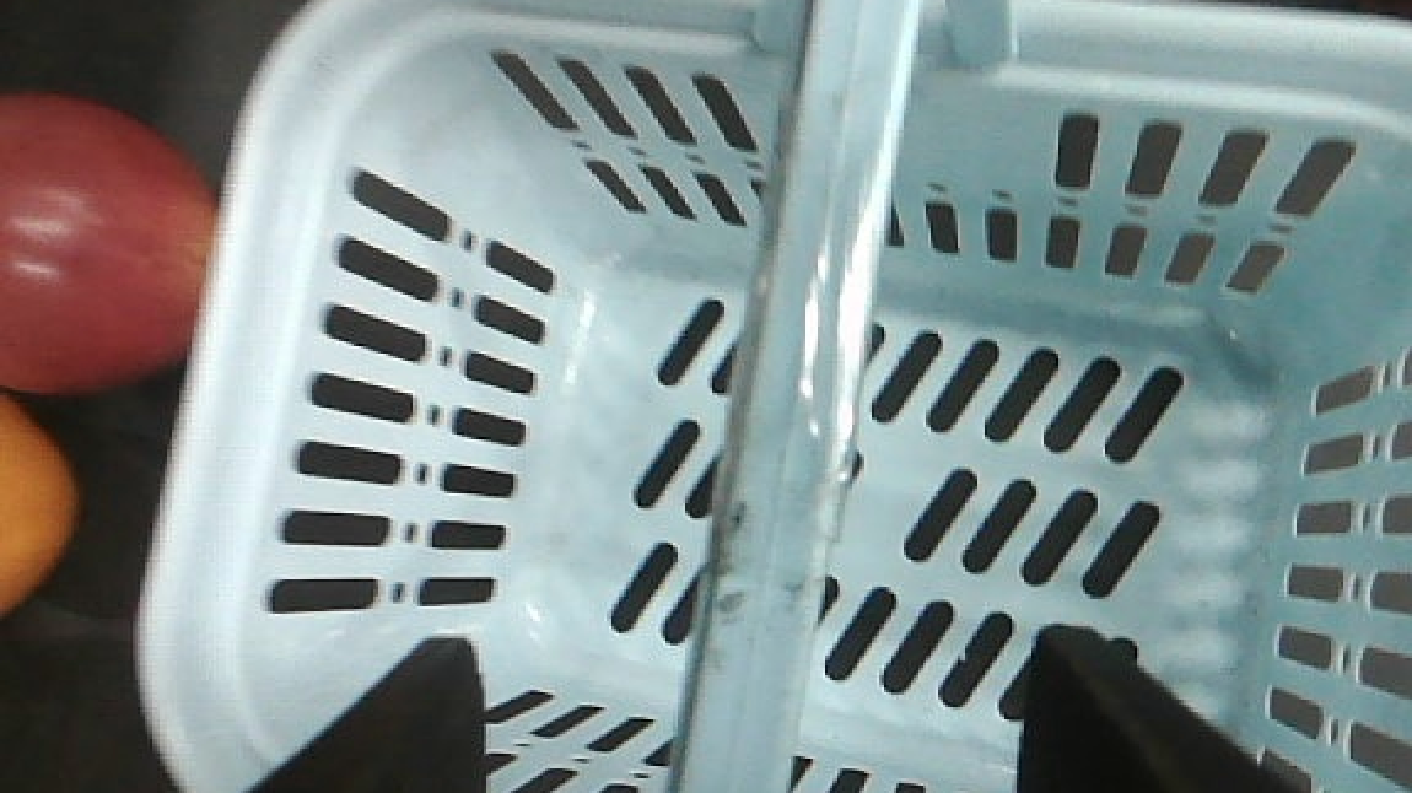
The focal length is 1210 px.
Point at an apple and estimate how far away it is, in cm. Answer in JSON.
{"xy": [106, 207], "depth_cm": 36.3}
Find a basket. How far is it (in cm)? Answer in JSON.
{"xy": [1197, 376], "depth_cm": 34.6}
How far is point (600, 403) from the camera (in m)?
0.39
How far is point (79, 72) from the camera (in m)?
0.46
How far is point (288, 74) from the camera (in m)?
0.26
